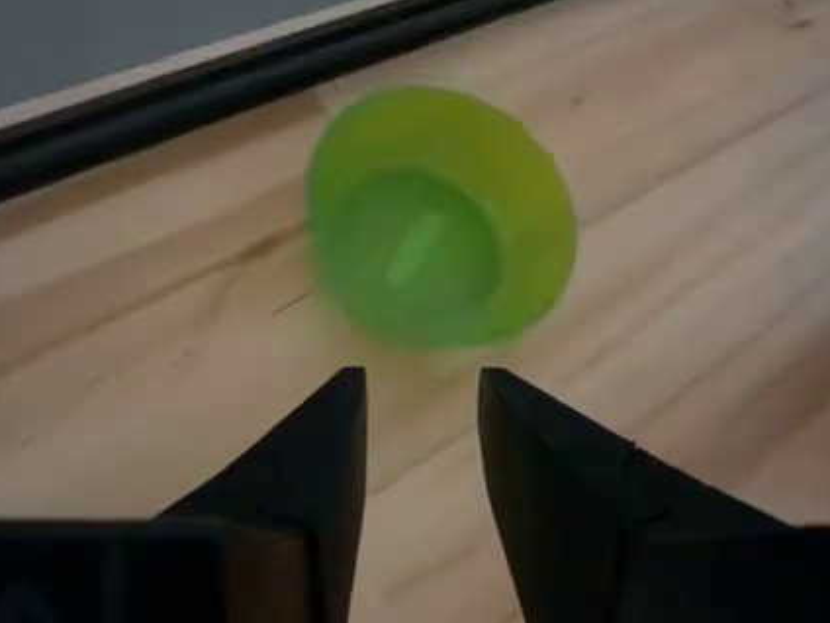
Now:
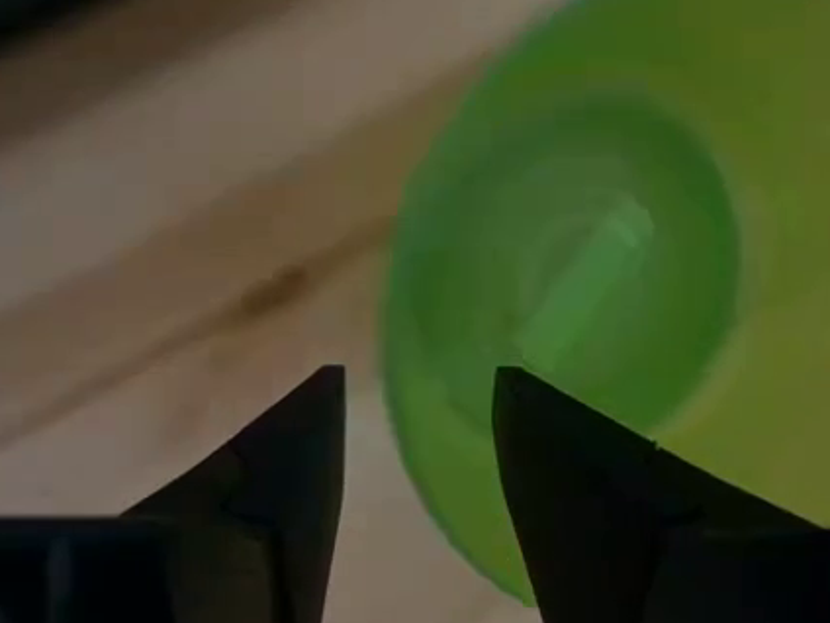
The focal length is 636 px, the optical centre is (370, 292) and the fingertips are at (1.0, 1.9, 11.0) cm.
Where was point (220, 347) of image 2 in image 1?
[229, 273]
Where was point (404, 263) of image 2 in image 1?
[320, 238]
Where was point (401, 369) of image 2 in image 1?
[329, 283]
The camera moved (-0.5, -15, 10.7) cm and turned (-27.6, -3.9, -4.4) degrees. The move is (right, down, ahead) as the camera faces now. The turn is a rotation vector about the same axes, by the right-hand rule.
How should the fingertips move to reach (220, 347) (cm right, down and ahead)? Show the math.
Same point in image 1: (229, 273)
Lens distortion: small
Corrected for the turn = (229, 273) rotated by (27.6, 3.9, 4.4) degrees = (272, -74)
Parallax in y = -74 - 347 = -421 px
Pixels from centre = -74 - 292 = -366 px
Depth = (focal length * move down - pixels from centre * move ahead) / parallax = (636 * (-15) - (-366) * 10.7) / (-421) = (-9540 - (-3916.2)) / (-421) = -5623.8 / (-421) = 13.4 cm
Right of the camera = (x - centre x) * depth / focal length = (220 - 370) * 13.4 / 636 = -3.2 cm
Down from the camera = (y - centre y) * depth / focal length = (347 - 292) * 13.4 / 636 = 1.2 cm
Offset = (right, down, depth) - fingertips = (-3.2, 1.2, 13.4) - (1.0, 1.9, 11.0) = (-4.2, -0.7, 2.4) cm
Is that point where the fingertips would close? no
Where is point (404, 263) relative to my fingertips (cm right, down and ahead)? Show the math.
Same point in image 1: (320, 238)
Lens distortion: small
Corrected for the turn = (320, 238) rotated by (27.6, 3.9, 4.4) degrees = (378, -114)
Parallax in y = -114 - 263 = -377 px
Pixels from centre = -114 - 292 = -406 px
Depth = (focal length * move down - pixels from centre * move ahead) / parallax = (636 * (-15) - (-406) * 10.7) / (-377) = (-9540 - (-4344.2)) / (-377) = -5195.8 / (-377) = 13.8 cm
Right of the camera = (x - centre x) * depth / focal length = (404 - 370) * 13.8 / 636 = 0.7 cm
Down from the camera = (y - centre y) * depth / focal length = (263 - 292) * 13.8 / 636 = -0.6 cm
Offset = (right, down, depth) - fingertips = (0.7, -0.6, 13.8) - (1.0, 1.9, 11.0) = (-0.3, -2.5, 2.8) cm
Is that point where the fingertips would close? no
